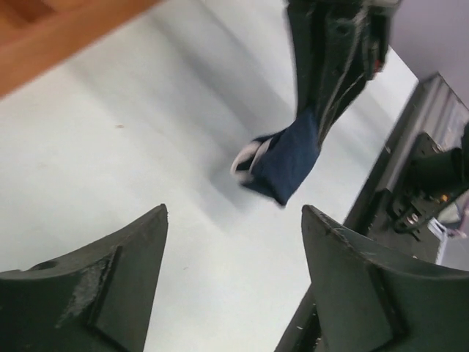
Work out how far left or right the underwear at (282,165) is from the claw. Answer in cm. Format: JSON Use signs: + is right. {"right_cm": 3.9}
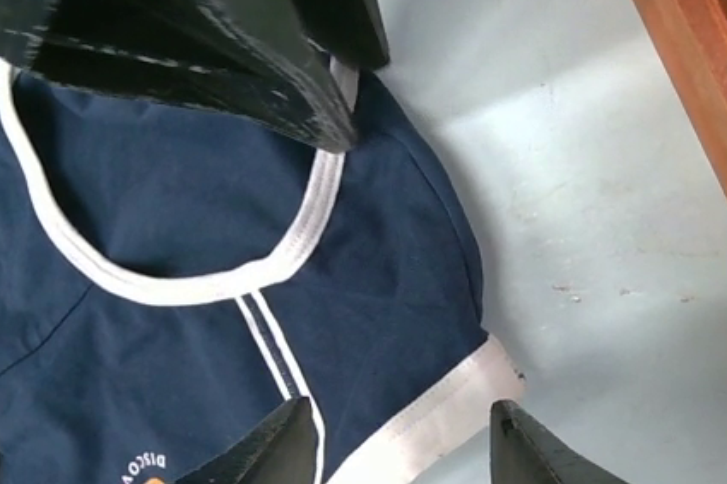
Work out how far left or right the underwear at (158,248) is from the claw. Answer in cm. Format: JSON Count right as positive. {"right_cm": -8.0}
